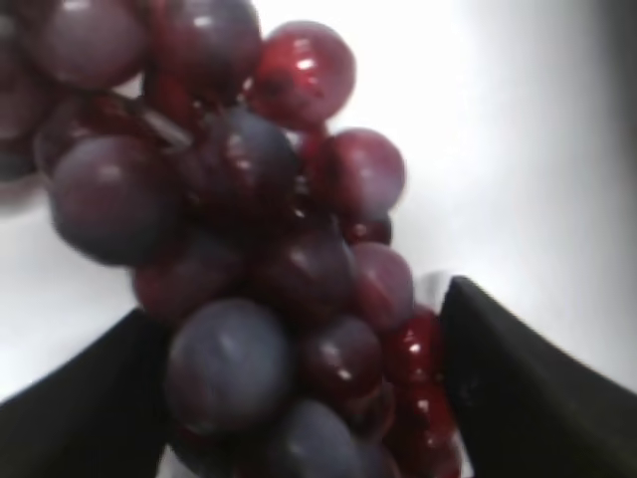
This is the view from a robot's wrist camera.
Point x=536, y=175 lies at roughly 12.7cm from the camera.
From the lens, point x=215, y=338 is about 8.0cm away.
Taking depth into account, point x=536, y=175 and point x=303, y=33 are 7.2cm apart.
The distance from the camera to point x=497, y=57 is 12.3cm.
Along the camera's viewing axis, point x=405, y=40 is 12.2cm out.
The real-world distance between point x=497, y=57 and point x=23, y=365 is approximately 14.0cm.
